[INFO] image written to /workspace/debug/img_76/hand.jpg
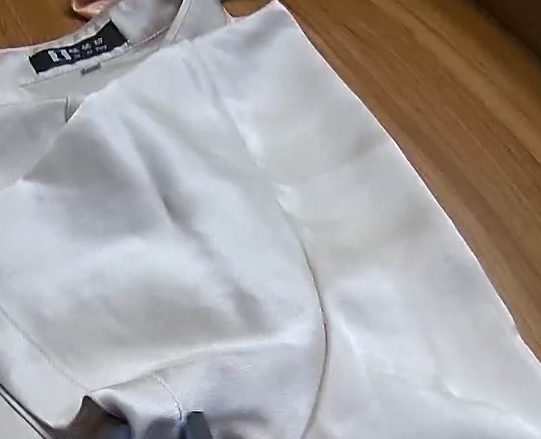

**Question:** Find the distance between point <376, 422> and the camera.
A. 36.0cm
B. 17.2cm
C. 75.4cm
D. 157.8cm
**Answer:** B

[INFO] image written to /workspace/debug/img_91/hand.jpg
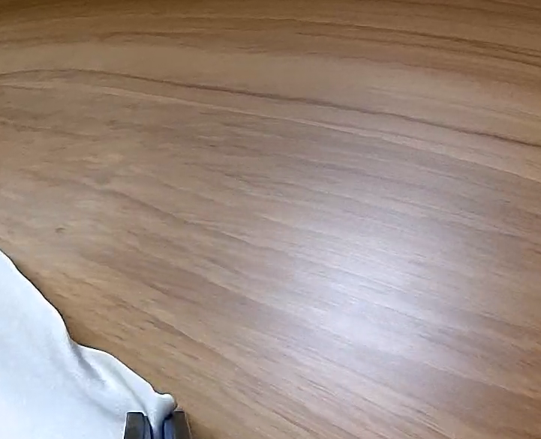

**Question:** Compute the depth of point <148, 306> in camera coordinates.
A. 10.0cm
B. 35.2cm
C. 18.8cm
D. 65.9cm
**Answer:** C

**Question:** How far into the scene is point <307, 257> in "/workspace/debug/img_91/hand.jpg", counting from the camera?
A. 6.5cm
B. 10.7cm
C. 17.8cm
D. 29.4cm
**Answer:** C

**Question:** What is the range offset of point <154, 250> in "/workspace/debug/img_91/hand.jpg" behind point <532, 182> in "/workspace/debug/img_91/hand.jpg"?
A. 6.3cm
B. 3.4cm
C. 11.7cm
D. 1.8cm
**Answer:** B

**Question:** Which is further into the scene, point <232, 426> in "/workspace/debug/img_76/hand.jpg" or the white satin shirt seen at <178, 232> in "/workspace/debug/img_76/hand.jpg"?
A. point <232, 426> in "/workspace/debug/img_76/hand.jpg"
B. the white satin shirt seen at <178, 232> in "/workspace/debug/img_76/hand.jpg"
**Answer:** B

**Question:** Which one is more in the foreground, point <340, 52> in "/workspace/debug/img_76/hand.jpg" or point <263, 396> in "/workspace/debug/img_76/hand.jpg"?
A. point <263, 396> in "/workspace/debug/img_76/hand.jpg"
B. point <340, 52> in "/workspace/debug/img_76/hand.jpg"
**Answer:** A

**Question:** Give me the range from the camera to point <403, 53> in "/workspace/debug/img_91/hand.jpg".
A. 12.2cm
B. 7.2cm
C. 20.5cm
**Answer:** C

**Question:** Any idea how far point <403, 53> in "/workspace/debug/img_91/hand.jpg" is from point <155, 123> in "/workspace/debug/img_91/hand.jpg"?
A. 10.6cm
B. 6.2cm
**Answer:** A

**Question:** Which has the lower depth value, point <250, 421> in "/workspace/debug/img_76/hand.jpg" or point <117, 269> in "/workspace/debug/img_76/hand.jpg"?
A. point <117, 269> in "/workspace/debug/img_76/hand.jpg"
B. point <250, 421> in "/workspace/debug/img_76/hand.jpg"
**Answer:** B

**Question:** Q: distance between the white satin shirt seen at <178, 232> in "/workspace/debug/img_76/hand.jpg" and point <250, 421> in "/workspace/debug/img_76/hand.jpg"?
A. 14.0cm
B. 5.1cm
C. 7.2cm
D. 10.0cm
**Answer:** C

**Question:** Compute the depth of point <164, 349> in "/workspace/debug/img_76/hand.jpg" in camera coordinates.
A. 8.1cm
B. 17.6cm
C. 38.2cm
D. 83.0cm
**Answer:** B

